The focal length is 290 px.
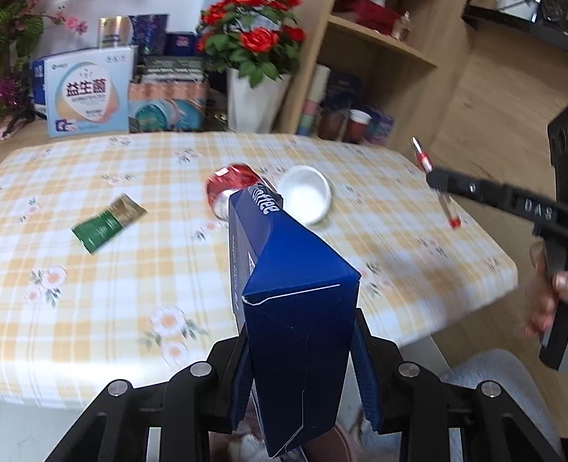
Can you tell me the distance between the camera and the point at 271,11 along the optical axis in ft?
1.655

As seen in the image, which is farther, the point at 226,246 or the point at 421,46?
the point at 421,46

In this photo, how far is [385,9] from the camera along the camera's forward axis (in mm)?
711

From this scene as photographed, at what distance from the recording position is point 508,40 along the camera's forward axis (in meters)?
0.524

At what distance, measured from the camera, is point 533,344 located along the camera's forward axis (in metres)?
0.533

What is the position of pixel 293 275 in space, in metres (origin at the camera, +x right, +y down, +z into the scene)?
(0.003, 0.015, 0.095)

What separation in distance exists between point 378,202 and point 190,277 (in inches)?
16.53

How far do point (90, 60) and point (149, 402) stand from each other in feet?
2.660

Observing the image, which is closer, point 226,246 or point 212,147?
point 226,246

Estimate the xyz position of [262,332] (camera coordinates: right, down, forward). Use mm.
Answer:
(-7, 33, 91)

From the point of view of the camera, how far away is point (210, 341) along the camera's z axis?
10.81 inches

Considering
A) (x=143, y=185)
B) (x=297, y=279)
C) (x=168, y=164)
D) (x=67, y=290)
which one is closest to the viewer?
(x=297, y=279)

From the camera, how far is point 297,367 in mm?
101

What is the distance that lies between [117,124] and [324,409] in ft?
2.679

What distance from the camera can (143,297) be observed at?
29.4 cm

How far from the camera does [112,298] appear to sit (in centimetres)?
28.0

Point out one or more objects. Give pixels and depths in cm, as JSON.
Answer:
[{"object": "blue coffee box", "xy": [290, 305], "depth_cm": 9.0}]

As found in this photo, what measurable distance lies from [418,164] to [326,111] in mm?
384
